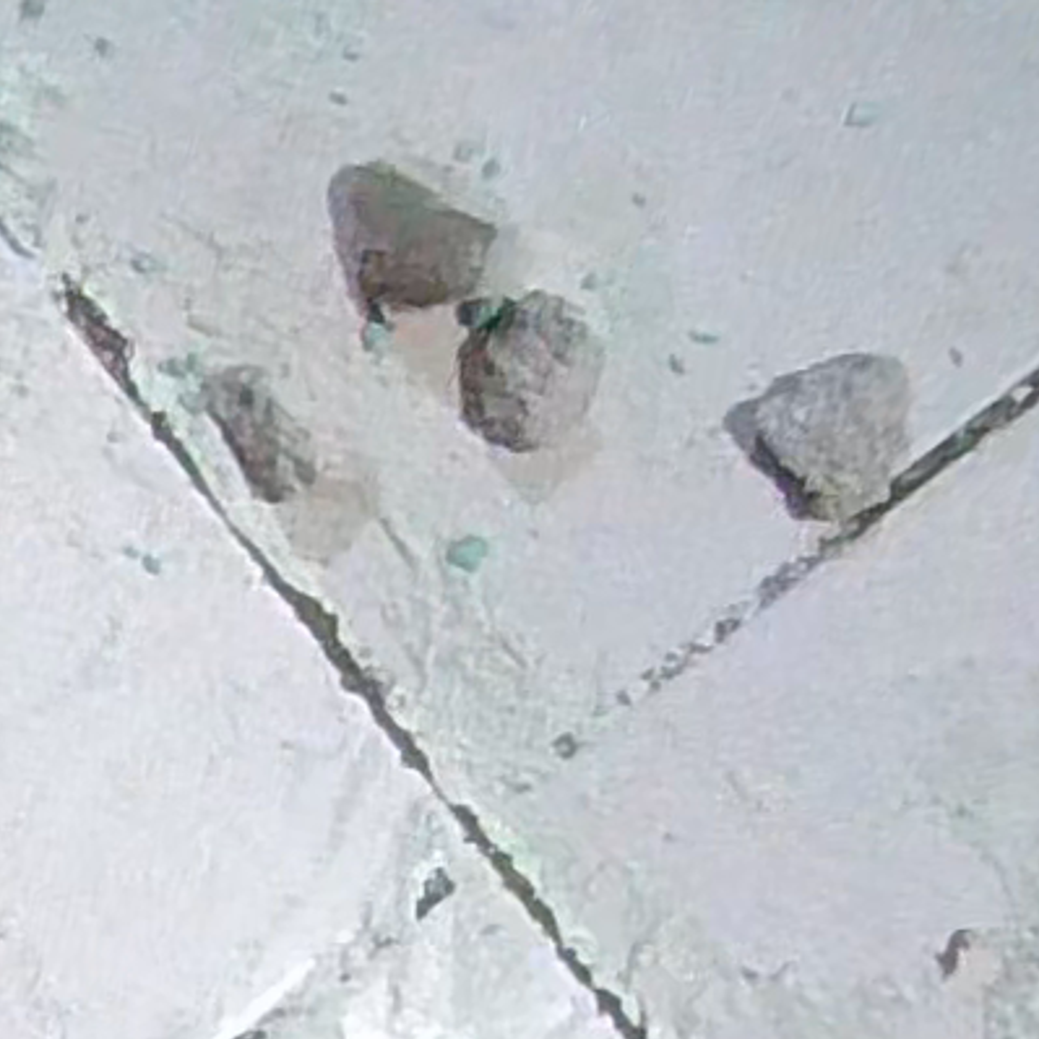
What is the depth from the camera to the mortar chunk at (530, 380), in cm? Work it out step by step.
Edges: (531, 290), (530, 452)
True size across the line of sight ~ 3.7 cm
Size in pixels = sqrt((531 - 530)**2 + (452 - 290)**2) = 162 px
Focal length ~ 1640 px
Depth = focal length * true size / size in pixels = 1640 * 3.7 / 162 = 37.5 cm
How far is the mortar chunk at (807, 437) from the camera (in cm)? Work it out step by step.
Edges: (725, 425), (909, 425)
True size across the line of sight ~ 4.3 cm
Size in pixels = 909 - 725 = 184 px
Depth = focal length * true size / size in pixels = 1640 * 4.3 / 184 = 38.3 cm
